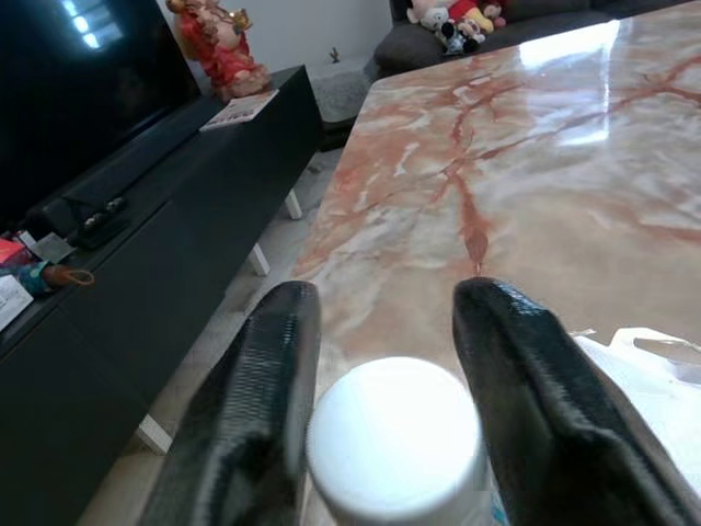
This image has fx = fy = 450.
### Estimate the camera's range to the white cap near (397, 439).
Approx. 2.7 in.

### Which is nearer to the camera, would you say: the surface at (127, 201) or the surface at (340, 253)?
The surface at (340, 253).

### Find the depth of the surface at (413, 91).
Approx. 25.8 in.

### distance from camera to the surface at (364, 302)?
Approx. 12.2 in.

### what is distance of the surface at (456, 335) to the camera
Approx. 4.0 in.

